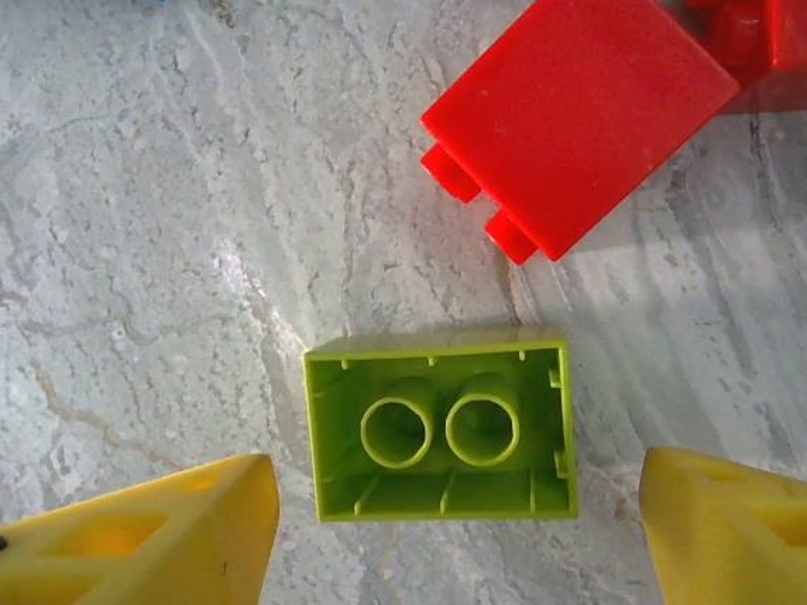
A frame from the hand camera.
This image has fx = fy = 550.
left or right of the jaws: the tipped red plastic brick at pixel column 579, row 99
Right.
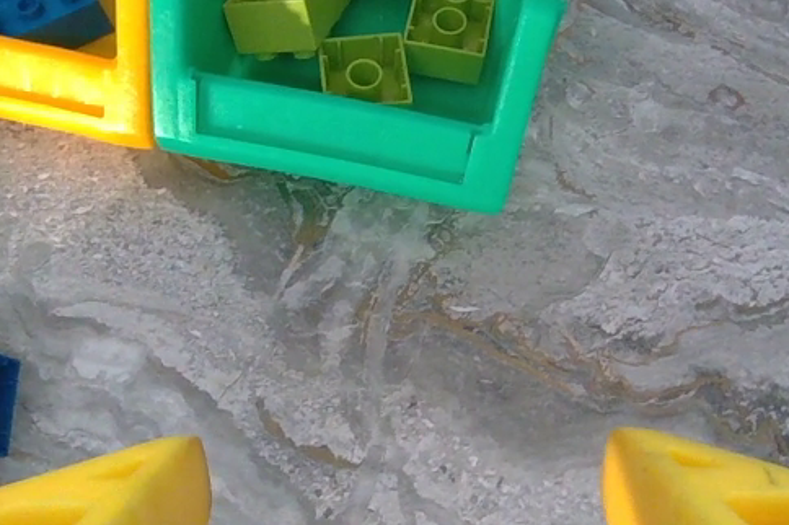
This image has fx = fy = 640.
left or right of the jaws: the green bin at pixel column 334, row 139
Left.
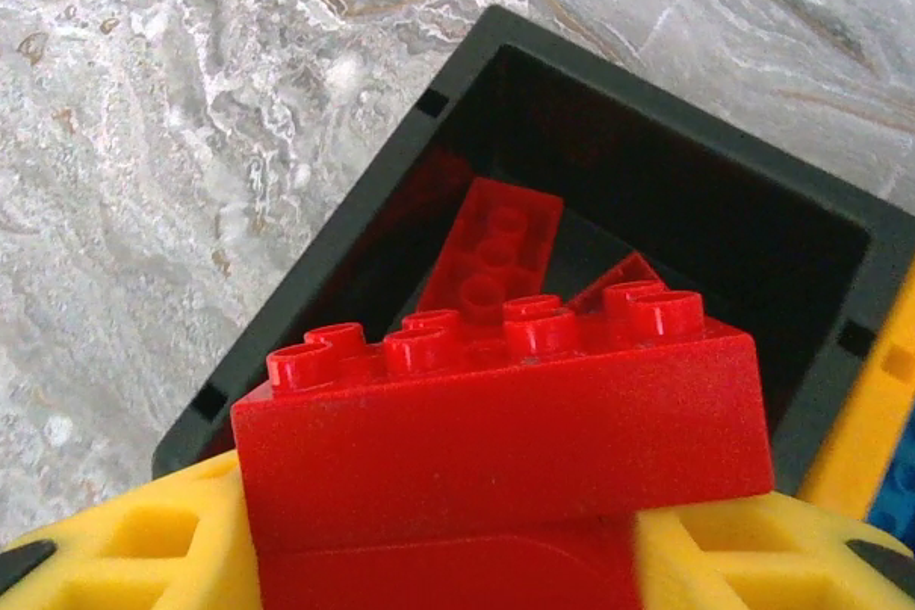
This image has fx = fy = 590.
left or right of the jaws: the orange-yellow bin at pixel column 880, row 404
Right.
